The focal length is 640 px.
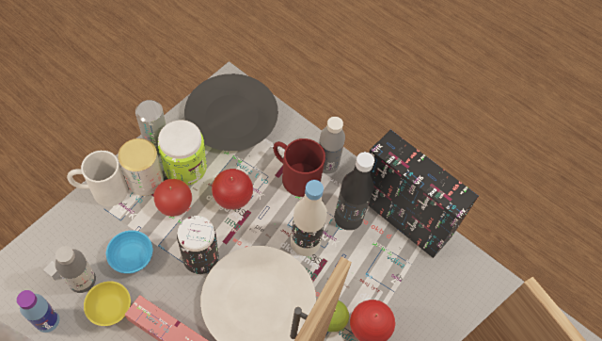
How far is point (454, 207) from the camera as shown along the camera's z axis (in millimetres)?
1129

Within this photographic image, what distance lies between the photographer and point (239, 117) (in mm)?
1414

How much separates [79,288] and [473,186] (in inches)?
65.05

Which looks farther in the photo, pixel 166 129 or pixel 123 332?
pixel 166 129

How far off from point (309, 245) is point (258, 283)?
124mm

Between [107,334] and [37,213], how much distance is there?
1.259 metres

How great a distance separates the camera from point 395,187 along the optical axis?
1.204 metres

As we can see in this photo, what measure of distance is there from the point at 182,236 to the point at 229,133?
1.082ft

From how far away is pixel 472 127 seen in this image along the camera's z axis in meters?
2.569

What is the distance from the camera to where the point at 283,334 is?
3.854ft

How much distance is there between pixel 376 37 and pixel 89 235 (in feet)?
5.995

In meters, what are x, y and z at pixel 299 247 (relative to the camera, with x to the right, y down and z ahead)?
(-0.003, 0.148, 1.235)

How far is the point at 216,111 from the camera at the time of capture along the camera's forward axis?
4.653ft

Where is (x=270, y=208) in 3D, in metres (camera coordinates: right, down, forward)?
(-0.063, 0.078, 1.313)

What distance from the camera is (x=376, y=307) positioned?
1146 millimetres

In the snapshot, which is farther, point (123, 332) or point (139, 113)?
point (139, 113)

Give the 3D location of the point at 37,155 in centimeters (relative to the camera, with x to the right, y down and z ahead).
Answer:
(-99.0, -5.5, 238.4)

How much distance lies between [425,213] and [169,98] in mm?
1599

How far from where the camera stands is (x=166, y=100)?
254.4 cm

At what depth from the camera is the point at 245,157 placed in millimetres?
1369
